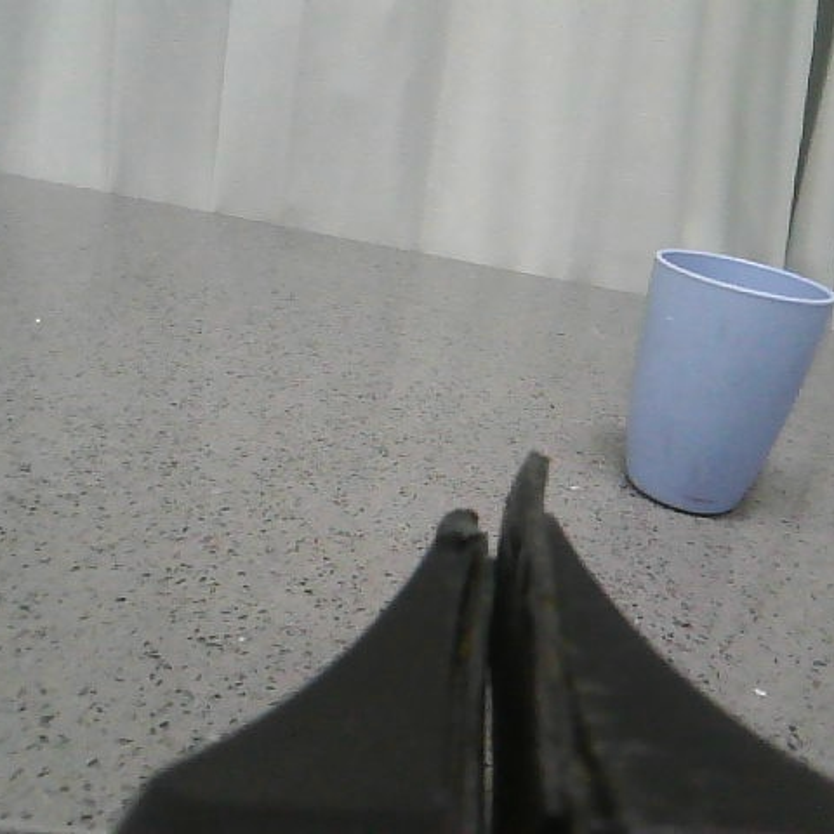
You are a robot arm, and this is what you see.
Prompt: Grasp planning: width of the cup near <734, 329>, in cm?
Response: around 6.6 centimeters

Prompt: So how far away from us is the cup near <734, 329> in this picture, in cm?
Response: around 33.9 centimeters

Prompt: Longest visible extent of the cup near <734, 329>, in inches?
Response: around 4.8 inches

